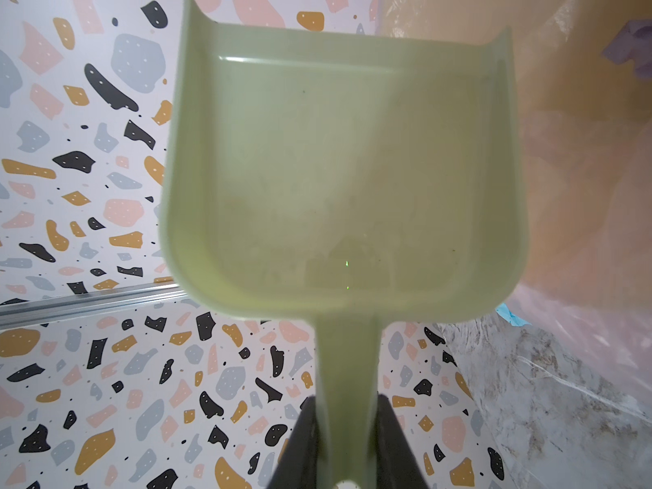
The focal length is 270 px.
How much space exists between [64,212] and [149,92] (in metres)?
0.242

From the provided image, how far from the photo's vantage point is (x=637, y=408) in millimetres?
262

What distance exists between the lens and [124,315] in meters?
0.601

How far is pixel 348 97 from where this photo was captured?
11.9cm

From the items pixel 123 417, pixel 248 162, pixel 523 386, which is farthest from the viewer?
pixel 123 417

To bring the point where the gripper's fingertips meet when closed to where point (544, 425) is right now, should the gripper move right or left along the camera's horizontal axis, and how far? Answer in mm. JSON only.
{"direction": "right", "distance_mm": 312}

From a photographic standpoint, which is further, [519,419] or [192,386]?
[192,386]

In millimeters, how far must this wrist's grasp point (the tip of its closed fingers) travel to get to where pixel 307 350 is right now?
540

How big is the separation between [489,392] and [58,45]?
743 mm

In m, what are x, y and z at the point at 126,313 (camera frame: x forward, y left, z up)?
(0.605, 0.420, -0.138)

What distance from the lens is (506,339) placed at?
0.415 m

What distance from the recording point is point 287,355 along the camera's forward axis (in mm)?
593

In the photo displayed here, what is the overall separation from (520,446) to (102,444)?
27.64 inches

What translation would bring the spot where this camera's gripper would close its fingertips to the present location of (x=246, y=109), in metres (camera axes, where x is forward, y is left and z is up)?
(0.028, 0.038, 0.107)

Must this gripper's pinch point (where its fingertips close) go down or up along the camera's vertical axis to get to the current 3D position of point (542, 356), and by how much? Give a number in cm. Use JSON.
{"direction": "down", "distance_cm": 9.2}

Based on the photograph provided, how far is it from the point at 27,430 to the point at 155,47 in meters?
0.610

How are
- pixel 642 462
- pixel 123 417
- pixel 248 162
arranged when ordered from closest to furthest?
pixel 248 162 < pixel 642 462 < pixel 123 417

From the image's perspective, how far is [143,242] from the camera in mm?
534

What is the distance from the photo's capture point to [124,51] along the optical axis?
0.339m

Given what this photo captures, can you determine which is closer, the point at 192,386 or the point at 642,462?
the point at 642,462

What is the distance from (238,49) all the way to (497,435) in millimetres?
612

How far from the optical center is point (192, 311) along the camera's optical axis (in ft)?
2.045

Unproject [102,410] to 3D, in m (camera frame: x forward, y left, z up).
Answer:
(0.508, 0.400, -0.281)

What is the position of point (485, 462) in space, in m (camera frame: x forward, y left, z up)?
(0.498, -0.313, -0.398)

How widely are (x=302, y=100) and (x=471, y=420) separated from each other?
0.661 m

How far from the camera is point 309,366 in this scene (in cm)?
58.4
